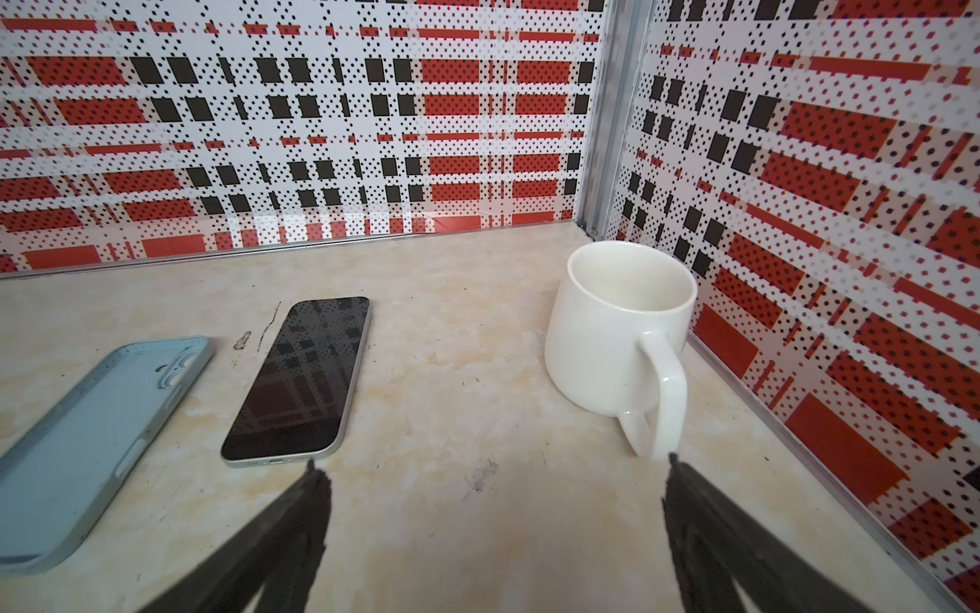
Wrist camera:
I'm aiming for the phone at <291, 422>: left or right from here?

left

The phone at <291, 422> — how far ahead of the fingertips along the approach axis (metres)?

0.10 m

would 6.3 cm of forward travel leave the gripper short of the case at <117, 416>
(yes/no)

yes

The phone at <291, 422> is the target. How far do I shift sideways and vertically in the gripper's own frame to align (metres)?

left: 0.13 m and down: 0.08 m

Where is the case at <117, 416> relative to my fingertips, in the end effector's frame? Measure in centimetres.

left: 25 cm, down: 8 cm and forward: 11 cm

